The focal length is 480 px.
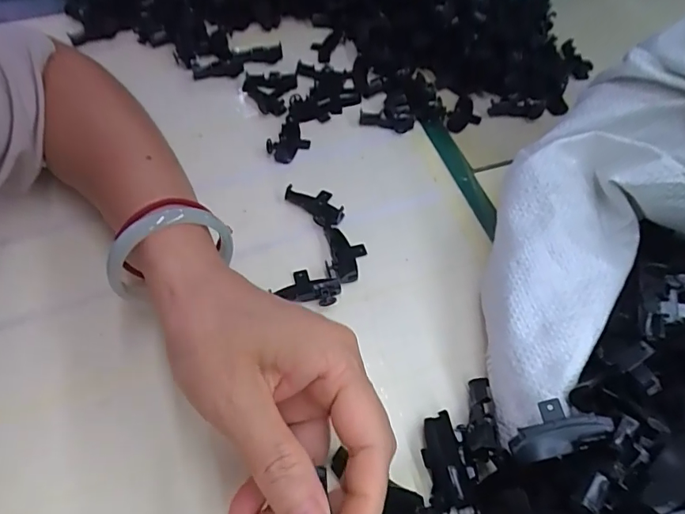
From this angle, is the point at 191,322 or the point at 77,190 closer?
the point at 191,322

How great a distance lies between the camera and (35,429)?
254mm

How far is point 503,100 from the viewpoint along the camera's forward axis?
0.377m

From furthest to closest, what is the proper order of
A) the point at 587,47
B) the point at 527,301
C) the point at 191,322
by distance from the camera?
1. the point at 587,47
2. the point at 527,301
3. the point at 191,322

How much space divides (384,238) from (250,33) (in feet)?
0.816

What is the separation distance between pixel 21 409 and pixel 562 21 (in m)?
0.507

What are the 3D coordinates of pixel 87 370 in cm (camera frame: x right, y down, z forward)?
(-14.2, 6.3, 26.5)

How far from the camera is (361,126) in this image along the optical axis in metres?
0.363

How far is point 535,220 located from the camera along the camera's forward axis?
0.248 meters

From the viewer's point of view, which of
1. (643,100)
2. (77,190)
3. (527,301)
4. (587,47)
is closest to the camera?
(527,301)

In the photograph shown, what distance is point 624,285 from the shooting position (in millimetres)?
241

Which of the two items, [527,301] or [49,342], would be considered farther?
[49,342]

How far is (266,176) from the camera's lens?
340mm

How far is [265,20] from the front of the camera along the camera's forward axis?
1.336 feet

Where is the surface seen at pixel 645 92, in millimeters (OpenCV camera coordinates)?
(164, -89, 258)

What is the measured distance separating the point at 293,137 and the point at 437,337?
0.177m

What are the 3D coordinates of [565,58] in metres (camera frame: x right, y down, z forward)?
(0.189, -0.169, 0.404)

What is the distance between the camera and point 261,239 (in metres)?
0.308

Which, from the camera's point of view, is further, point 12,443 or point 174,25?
point 174,25

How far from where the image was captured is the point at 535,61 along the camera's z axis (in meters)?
0.383

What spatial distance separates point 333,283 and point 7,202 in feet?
0.732

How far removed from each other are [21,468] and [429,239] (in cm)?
25.7

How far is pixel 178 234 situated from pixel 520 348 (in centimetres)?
16.7
